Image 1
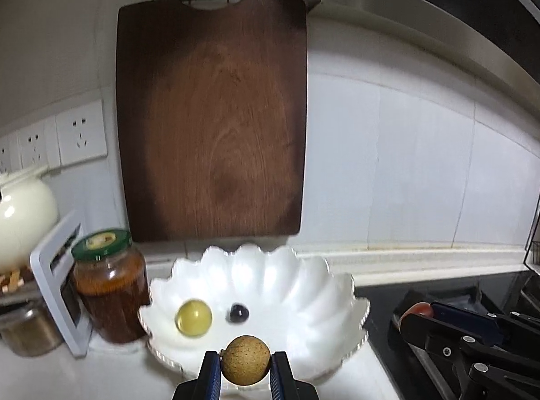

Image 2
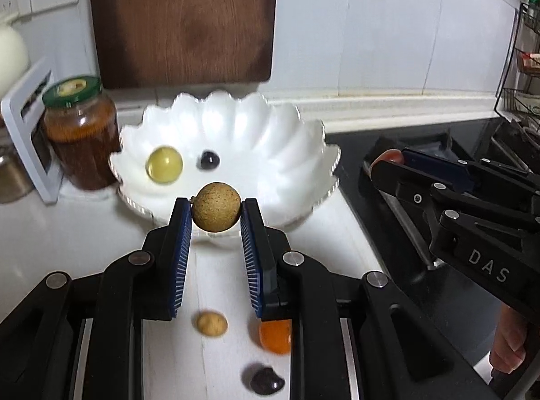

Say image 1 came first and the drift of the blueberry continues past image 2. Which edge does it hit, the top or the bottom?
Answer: the top
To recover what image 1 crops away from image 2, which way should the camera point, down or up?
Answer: down
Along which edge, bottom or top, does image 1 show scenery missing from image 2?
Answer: top
